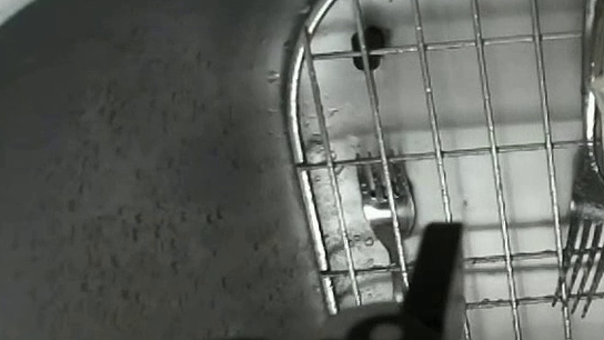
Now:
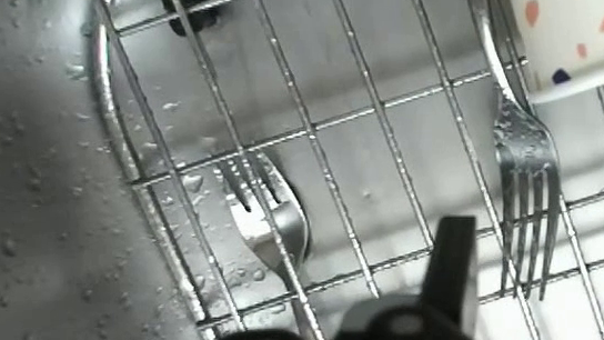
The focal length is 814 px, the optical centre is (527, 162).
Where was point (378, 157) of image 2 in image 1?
[481, 176]
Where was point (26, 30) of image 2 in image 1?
[248, 46]
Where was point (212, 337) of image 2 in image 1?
[328, 282]
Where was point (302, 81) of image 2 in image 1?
[440, 117]
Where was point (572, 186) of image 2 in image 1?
out of view
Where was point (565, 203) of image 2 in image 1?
out of view
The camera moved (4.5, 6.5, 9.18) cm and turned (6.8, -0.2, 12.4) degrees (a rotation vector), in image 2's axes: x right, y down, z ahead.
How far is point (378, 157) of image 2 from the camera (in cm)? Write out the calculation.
In image 1: (481, 176)
Lens distortion: small
With the camera's turn undone = (481, 176) rotated by (-6.8, 0.2, -12.4) degrees = (498, 282)
Shift in y = 282 - 157 = 125 px
Pixels from centre = 282 - 162 = 120 px
Depth = (focal length × move down - pixels from centre × move ahead) / shift = (814 × 6.5 - 120 × 9.18) / 125 = (5291 - 1101.6) / 125 = 4189.4 / 125 = 33.5 cm
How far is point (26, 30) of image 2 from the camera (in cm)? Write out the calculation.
In image 1: (248, 46)
Lens distortion: small
With the camera's turn undone = (248, 46) rotated by (-6.8, 0.2, -12.4) degrees = (245, 204)
Shift in x = 245 - 26 = 219 px
Pixels from centre = 245 - 527 = -282 px
Depth = (focal length × move right - pixels from centre × move ahead) / shift = (814 × 4.5 - (-282) × 9.18) / 219 = (3663 - (-2588.76)) / 219 = 6251.76 / 219 = 28.5 cm
